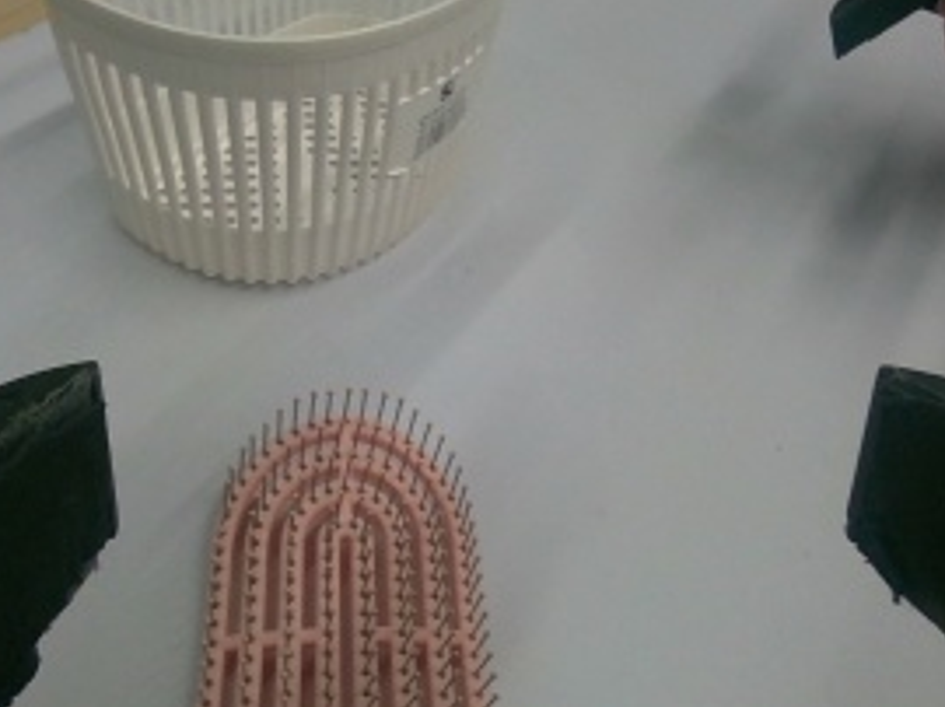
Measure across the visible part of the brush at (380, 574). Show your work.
Real size ≈ 7.3 cm
Edges: (211, 574), (477, 574)
Size in pixels = 477 − 211 = 266 px
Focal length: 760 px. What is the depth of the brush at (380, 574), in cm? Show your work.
Distance = focal length × real size / size in pixels = 760 × 7.3 / 266 = 20.9 cm
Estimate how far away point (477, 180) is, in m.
0.34
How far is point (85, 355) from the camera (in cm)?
25.0
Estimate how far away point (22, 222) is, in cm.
28.3
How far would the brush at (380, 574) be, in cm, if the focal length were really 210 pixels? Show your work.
Distance = focal length × real size / size in pixels = 210 × 7.3 / 266 = 5.8 cm
